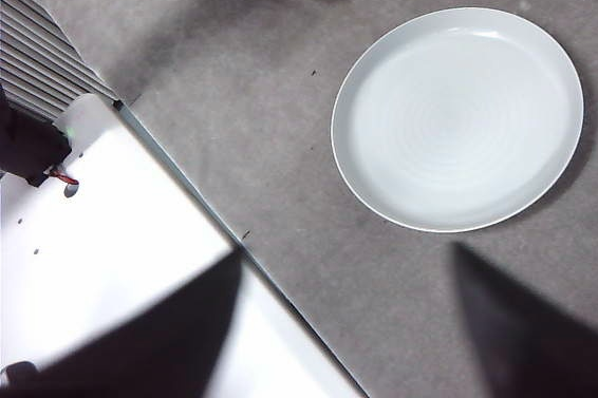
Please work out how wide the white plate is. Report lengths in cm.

19

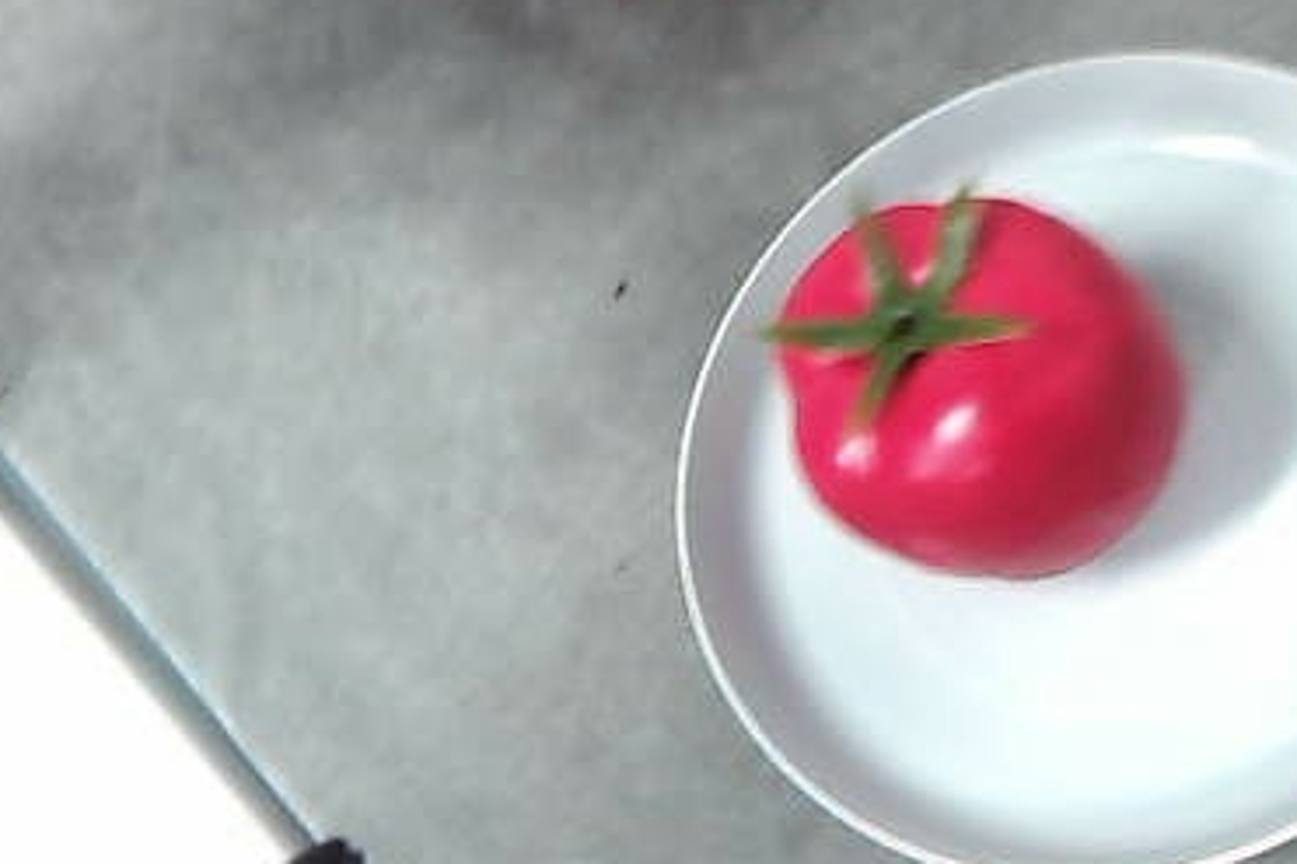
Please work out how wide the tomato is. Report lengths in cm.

8

